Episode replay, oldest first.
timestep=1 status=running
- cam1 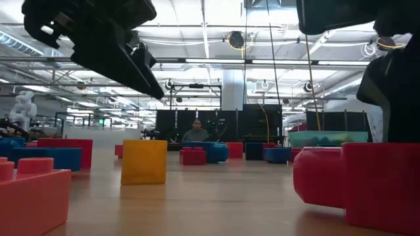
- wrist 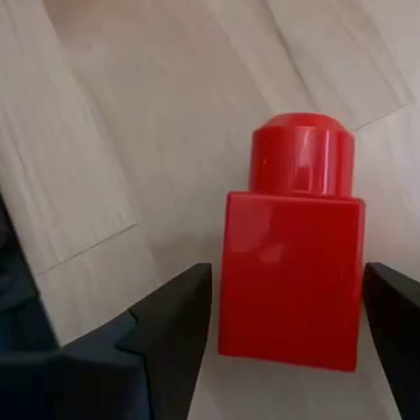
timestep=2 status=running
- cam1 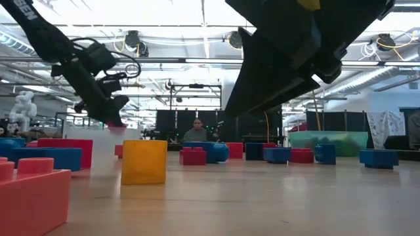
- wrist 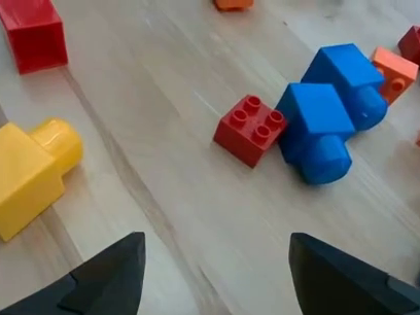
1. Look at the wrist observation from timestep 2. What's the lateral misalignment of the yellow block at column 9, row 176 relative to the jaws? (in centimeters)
Close to 8.5 cm left.
